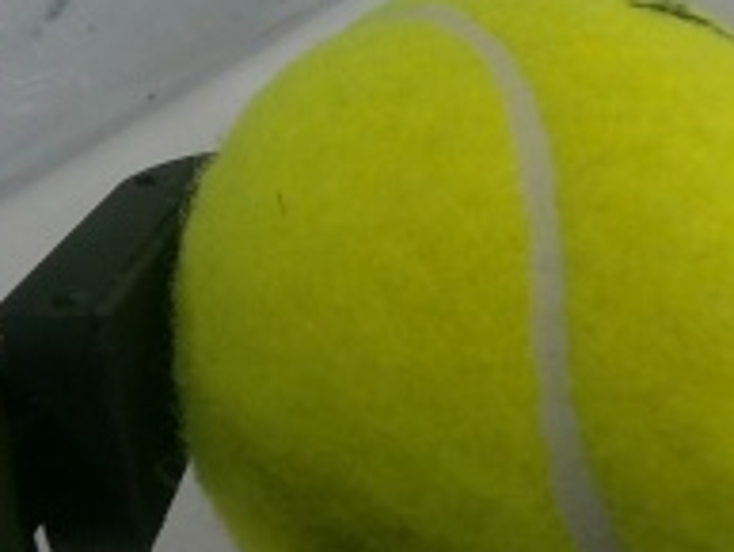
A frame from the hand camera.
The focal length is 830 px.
<question>Seen from the camera, which is farther off, point (62, 348) or point (382, 496)?</question>
<answer>point (62, 348)</answer>
<question>For this image, is the camera closer to the tennis ball located at (538, 321) or not, when compared with point (115, 470)?</question>
<answer>Yes</answer>
<question>Depth to point (621, 515), please. Report lengths in cm.</question>
<answer>4.5</answer>
<question>distance from camera to point (47, 150) in cm?</question>
<answer>19.0</answer>
